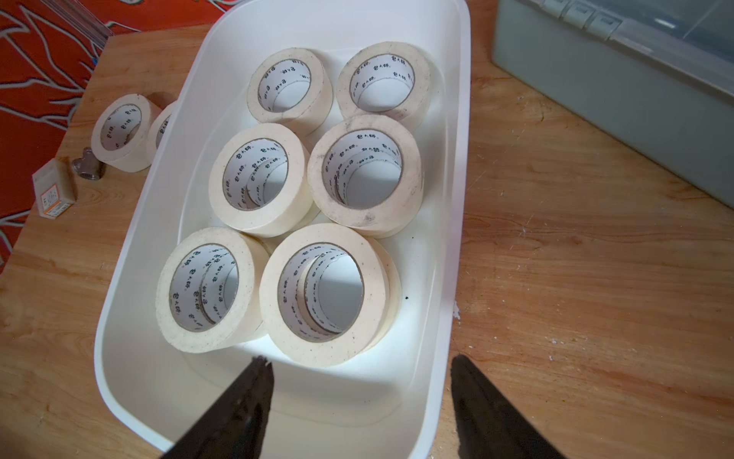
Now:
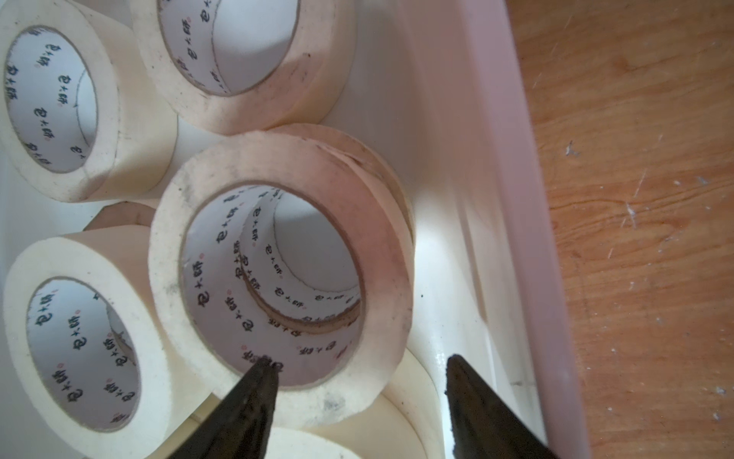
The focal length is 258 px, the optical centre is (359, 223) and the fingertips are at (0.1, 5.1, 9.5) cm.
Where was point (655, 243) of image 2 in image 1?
[532, 249]
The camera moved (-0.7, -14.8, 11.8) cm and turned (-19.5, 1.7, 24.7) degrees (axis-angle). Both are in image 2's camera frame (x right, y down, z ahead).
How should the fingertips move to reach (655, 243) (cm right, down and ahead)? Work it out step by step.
Same point in image 1: (532, 249)
Lens distortion: small
With the camera's turn undone = (532, 249) rotated by (19.5, -1.7, -24.7) degrees = (509, 84)
Parallax in y = 84 − 243 = -159 px
Pixels from centre = 84 − 223 = -139 px
Depth = (focal length × move down − pixels from centre × move ahead) / parallax = (258 × (-14.8) − (-139) × 11.8) / (-159) = (-3818.4 − (-1640.2)) / (-159) = -2178.2 / (-159) = 13.7 cm
Right of the camera = (x − centre x) × depth / focal length = (655 − 359) × 13.7 / 258 = 15.7 cm
Down from the camera = (y − centre y) × depth / focal length = (243 − 223) × 13.7 / 258 = 1.1 cm
Offset = (right, down, depth) − fingertips = (15.7, 1.1, 13.7) − (0.1, 5.1, 9.5) = (15.6, -4.0, 4.2) cm
Between the fingers? no
